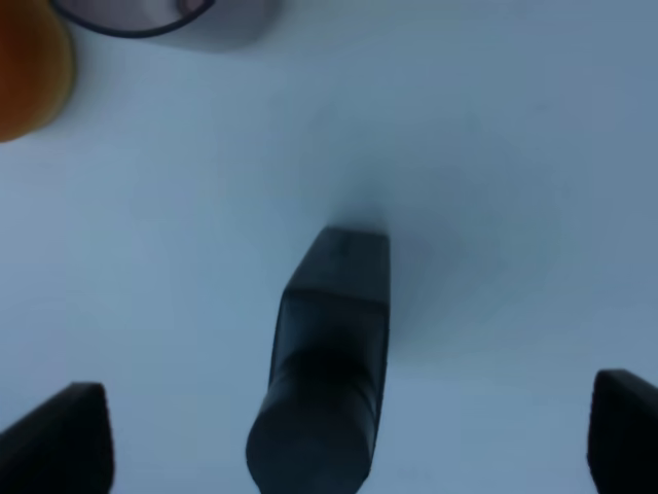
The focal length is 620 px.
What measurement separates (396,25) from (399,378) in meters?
0.164

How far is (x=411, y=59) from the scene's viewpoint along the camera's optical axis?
275 mm

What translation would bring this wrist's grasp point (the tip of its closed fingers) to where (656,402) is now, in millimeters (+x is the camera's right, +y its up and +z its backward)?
(48, 6, 19)

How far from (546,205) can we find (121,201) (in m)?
0.197

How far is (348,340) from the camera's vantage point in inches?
7.26

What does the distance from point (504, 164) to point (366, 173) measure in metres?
0.062

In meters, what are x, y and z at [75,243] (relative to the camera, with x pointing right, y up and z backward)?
(-0.122, 0.004, -0.302)

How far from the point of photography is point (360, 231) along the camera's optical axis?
0.955 feet

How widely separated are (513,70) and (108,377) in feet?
0.790

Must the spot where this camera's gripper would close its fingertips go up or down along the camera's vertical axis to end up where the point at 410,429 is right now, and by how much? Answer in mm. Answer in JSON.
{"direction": "down", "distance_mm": 58}

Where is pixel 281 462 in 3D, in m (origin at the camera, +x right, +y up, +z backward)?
(-0.012, -0.053, -0.157)

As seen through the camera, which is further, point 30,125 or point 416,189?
point 416,189

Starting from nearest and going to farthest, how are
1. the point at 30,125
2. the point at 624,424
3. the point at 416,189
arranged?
1. the point at 624,424
2. the point at 30,125
3. the point at 416,189

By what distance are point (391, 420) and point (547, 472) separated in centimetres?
8.1

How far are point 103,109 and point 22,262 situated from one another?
86mm

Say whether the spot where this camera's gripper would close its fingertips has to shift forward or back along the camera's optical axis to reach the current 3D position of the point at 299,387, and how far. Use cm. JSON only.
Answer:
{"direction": "forward", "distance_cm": 4.1}

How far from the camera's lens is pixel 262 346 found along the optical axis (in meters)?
0.305

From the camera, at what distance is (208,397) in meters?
0.311

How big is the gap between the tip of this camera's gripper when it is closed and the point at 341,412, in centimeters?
3.7

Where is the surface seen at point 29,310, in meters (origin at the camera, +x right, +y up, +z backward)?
(-0.148, -0.029, -0.310)

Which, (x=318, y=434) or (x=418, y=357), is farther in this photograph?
(x=418, y=357)

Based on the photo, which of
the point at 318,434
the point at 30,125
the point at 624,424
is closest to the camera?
the point at 624,424

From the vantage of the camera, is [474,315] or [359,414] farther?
[474,315]

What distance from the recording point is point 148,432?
317 mm

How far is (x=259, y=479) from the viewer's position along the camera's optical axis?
0.160 m

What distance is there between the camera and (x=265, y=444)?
0.514 ft

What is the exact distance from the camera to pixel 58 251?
30.3 centimetres
